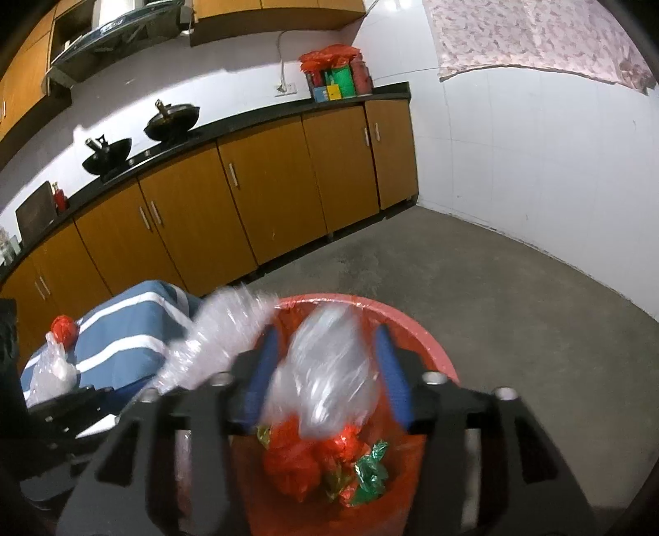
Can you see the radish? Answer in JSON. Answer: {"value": false}
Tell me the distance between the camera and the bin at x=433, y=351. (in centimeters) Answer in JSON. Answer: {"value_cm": 19.7}
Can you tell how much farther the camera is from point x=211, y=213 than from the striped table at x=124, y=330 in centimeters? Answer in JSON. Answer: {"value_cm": 72.0}
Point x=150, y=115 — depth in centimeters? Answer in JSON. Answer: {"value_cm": 103.3}
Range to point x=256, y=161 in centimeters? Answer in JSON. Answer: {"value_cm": 102.3}
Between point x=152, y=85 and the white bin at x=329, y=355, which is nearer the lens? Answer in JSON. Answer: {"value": null}
